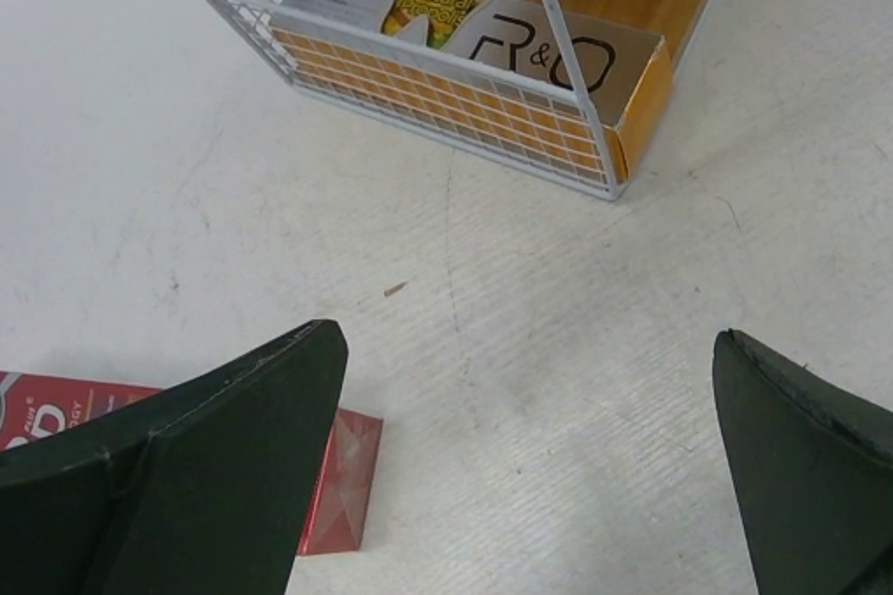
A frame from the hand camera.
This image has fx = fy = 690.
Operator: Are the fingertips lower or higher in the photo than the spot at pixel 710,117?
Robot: lower
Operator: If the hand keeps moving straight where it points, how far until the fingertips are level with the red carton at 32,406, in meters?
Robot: roughly 0.057 m
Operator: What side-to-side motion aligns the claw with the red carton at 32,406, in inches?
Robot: left by 8.8 in
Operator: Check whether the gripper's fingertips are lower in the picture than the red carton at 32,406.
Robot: no
